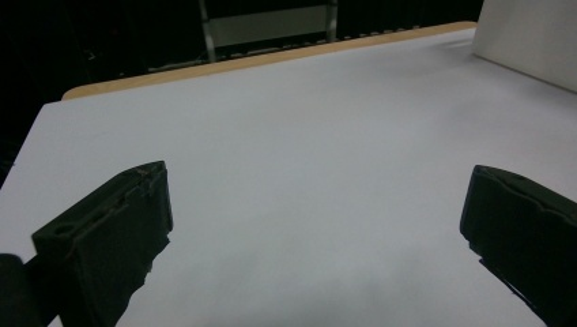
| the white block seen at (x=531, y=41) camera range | 14.1 inches |
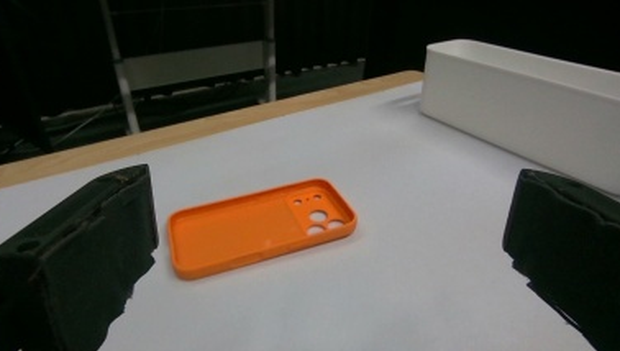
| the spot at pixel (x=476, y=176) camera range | 15.4 inches |
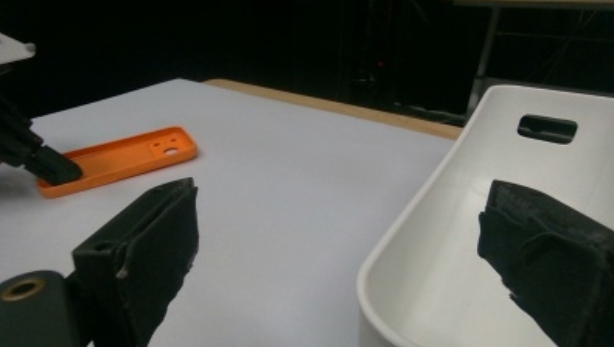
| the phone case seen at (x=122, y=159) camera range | 14.7 inches |
